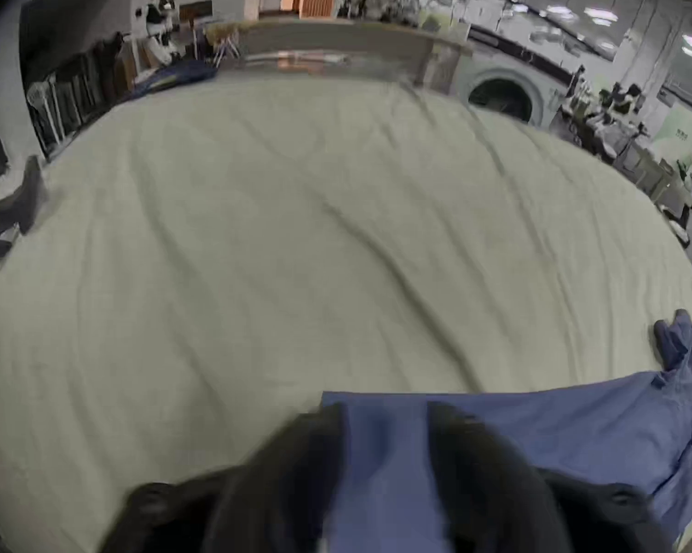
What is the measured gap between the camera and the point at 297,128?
32.9 centimetres

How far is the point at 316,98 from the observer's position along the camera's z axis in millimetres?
415

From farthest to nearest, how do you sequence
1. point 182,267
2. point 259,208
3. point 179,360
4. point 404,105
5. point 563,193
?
point 404,105 → point 563,193 → point 259,208 → point 182,267 → point 179,360

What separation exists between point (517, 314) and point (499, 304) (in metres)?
0.020

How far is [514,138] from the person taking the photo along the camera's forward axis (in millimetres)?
451

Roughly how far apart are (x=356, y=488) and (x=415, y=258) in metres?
0.175

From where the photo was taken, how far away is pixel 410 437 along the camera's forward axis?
0.386ft

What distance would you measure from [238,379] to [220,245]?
0.362ft

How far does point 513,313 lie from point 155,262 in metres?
0.310

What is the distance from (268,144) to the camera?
0.971ft

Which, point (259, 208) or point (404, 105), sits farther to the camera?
point (404, 105)

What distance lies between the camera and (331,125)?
0.345 m

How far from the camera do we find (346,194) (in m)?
0.253

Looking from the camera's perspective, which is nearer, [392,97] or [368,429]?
[368,429]

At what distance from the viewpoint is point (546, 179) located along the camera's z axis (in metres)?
0.357

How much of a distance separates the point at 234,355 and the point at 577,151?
3.227 feet

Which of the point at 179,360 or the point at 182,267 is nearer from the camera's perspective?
the point at 179,360

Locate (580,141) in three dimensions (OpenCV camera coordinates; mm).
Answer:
(3458, -2165, 2537)

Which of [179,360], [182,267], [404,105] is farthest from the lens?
[404,105]

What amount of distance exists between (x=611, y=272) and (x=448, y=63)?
1148 millimetres

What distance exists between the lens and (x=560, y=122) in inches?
143.00

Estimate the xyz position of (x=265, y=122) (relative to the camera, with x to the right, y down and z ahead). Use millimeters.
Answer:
(-124, -223, 334)

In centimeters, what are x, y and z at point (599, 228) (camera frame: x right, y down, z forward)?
(43.0, -9.2, 30.0)
